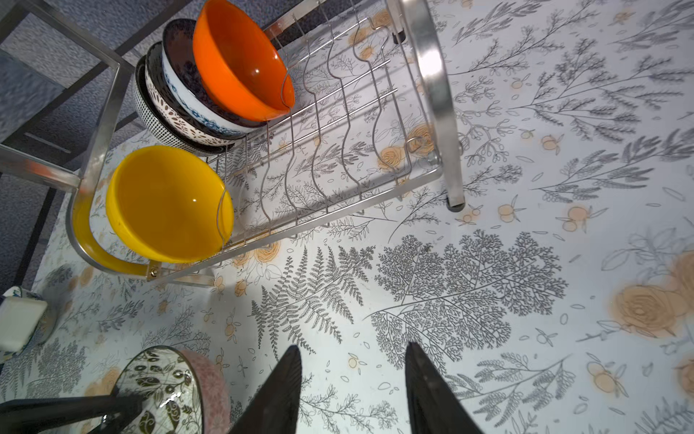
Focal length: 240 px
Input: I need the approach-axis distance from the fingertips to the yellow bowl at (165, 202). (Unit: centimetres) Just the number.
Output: 16.0
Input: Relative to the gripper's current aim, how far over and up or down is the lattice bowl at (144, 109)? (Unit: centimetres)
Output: left 21.2 / up 7.1
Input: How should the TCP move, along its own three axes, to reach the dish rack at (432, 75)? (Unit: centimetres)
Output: right 3.8 / up 9.3 / forward 7.0
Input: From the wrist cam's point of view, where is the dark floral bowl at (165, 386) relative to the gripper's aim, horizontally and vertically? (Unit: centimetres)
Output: left 17.4 / down 14.3
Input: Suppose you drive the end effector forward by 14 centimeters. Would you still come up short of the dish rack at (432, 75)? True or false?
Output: false
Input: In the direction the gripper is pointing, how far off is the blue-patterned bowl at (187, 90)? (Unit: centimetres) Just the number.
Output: 18.9
